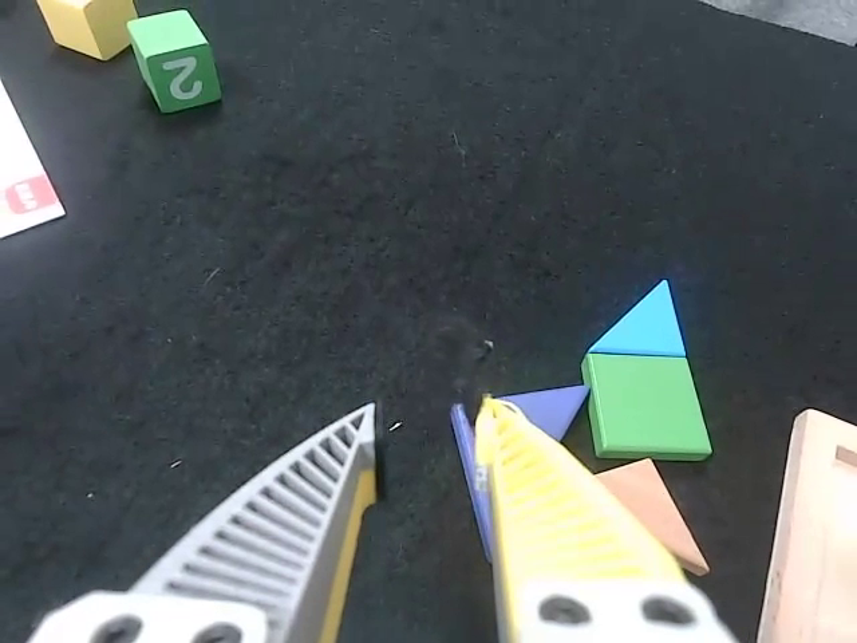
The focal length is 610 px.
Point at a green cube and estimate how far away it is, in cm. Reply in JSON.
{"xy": [176, 60], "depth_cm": 25.2}
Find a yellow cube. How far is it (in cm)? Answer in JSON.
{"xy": [87, 22], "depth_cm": 26.4}
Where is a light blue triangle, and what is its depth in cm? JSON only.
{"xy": [644, 330], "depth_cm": 20.9}
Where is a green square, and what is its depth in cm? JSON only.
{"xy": [647, 406], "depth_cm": 19.3}
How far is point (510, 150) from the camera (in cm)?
26.7
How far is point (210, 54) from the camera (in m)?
0.26
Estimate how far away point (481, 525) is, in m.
0.17
